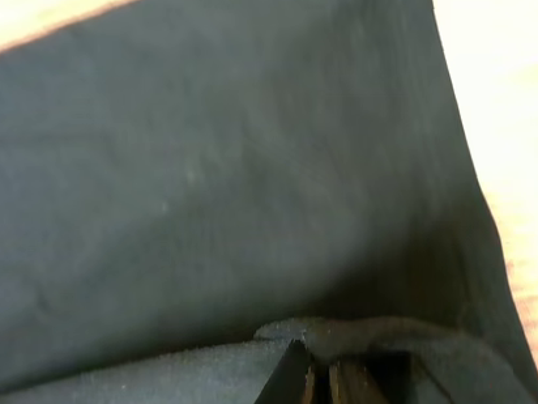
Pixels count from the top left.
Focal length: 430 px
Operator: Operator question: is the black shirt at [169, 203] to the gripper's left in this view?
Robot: yes
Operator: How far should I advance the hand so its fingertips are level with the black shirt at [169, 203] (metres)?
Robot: 0.131 metres
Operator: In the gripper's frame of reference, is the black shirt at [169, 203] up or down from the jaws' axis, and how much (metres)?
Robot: 0.023 metres down
